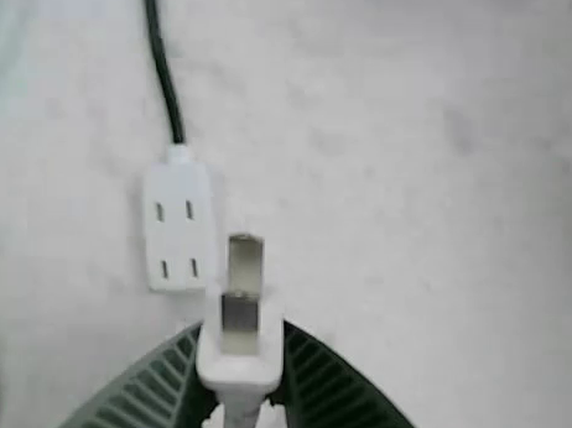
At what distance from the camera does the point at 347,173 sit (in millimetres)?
213

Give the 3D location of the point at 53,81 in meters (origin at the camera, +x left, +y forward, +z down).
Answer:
(0.091, 0.218, -0.052)

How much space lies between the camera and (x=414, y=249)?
21.2cm

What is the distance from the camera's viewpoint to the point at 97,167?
0.731 feet

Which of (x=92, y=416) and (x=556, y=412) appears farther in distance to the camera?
(x=556, y=412)

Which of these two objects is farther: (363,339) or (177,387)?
(363,339)

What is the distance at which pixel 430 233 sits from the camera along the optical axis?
8.30 inches

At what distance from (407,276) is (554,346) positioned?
0.190 feet

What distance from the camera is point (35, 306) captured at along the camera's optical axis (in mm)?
234

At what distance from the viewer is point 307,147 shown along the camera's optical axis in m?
0.213

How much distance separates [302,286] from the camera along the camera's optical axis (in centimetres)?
21.9

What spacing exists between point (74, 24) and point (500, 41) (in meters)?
0.158

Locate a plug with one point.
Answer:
[244, 278]

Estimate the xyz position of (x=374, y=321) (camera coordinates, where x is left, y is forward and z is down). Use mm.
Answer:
(-34, 217, 41)

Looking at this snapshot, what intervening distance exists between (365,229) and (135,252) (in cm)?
9.3

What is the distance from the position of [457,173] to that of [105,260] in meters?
0.142

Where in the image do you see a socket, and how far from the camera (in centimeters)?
[176, 236], 22.3 centimeters

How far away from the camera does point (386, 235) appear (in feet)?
0.698
